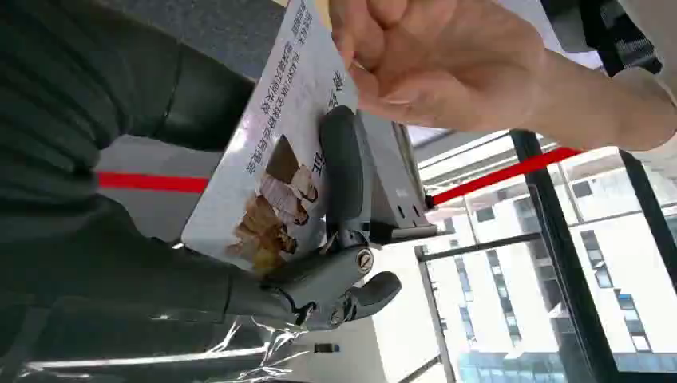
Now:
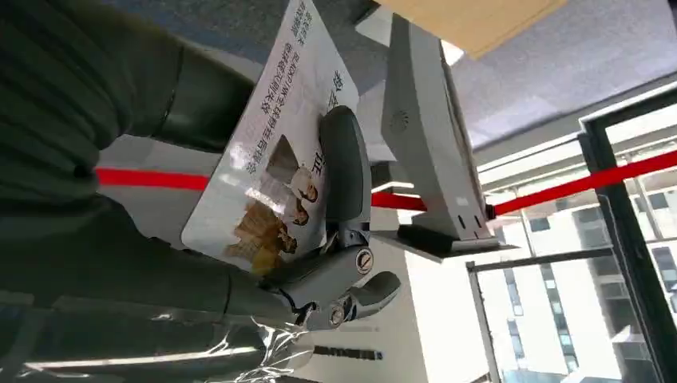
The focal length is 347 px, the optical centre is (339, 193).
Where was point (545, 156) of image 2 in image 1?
[482, 151]
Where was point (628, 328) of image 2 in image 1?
[560, 305]
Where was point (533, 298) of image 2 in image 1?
[480, 284]
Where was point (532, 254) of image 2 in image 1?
[476, 241]
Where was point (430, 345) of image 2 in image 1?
[386, 336]
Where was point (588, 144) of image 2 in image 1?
[519, 139]
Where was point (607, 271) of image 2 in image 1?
[540, 254]
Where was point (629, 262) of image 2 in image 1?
[555, 245]
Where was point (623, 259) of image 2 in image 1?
[550, 242]
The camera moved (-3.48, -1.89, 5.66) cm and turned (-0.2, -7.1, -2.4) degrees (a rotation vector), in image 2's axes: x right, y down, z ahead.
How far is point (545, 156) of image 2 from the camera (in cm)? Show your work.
In image 1: (482, 151)
Lens distortion: small
Corrected for the turn = (482, 151) rotated by (0.2, 7.1, 2.4) degrees = (537, 154)
Disparity in x = 537 − 545 = -8 px, too small to triangulate
Depth by eye ≈ 341.4 cm
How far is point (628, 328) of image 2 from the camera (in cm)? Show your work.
In image 1: (560, 305)
Lens distortion: small
Corrected for the turn = (560, 305) rotated by (0.2, 7.1, 2.4) degrees = (620, 325)
Disparity in x = 620 − 628 = -8 px, too small to triangulate
Depth by eye ≈ 275.2 cm
